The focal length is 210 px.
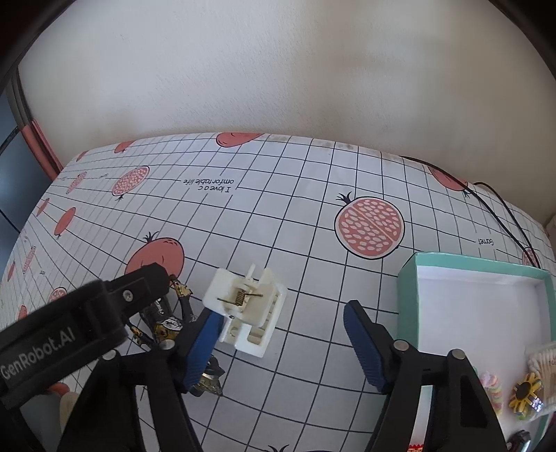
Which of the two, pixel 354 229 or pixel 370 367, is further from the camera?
pixel 354 229

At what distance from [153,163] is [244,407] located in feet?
1.053

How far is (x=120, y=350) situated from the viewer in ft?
0.404

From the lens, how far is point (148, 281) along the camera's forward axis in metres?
0.086

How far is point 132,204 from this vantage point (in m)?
0.215

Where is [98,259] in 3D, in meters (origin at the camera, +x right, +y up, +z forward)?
(-0.208, -0.016, 0.175)

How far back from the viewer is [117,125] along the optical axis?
0.374 meters

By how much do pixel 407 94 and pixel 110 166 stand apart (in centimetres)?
50.5

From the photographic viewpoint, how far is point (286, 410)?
0.339 feet

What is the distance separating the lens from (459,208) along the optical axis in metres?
0.174

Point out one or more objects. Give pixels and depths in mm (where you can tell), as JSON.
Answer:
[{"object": "figurine", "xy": [166, 323], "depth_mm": 109}, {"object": "black cable", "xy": [504, 204]}, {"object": "teal box", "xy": [410, 277], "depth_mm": 119}, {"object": "white plastic clip", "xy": [246, 308]}]

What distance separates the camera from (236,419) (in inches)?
3.95

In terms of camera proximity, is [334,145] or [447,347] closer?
[447,347]

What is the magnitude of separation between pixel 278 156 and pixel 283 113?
0.406 ft

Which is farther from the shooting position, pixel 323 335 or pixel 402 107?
pixel 402 107

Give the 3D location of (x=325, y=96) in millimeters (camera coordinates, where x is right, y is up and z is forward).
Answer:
(62, 212, 248)

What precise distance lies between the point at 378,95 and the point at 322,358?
312 millimetres

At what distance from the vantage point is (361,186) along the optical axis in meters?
0.196
